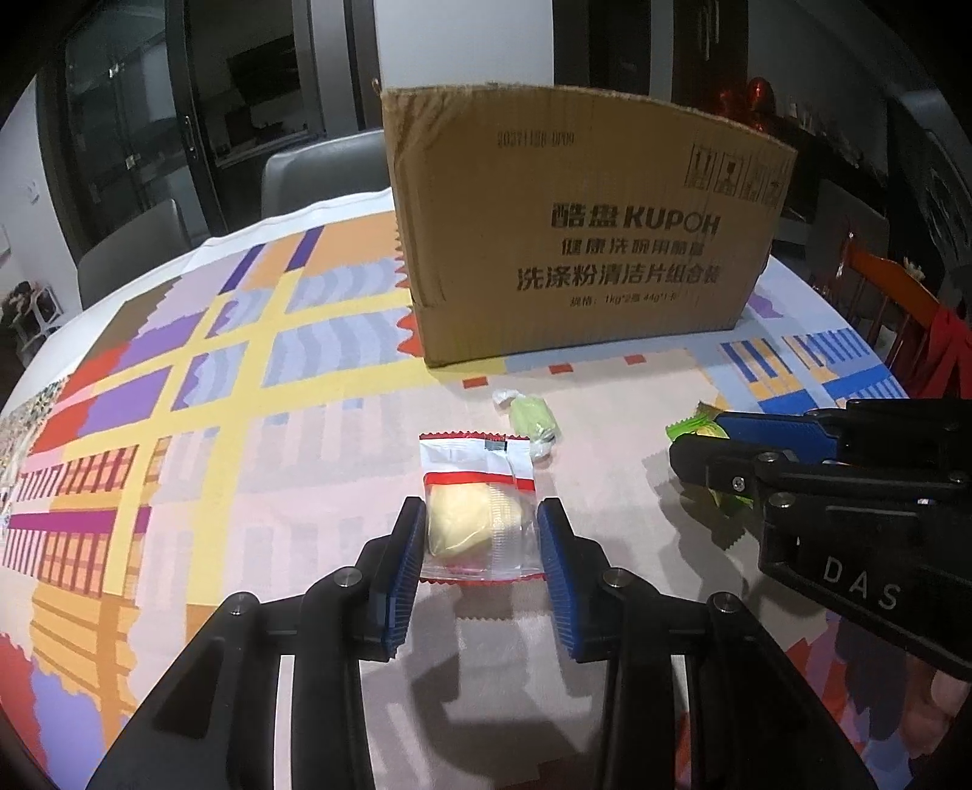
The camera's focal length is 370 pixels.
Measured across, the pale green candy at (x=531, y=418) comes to 0.021 m.
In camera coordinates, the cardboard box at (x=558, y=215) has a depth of 0.149 m.
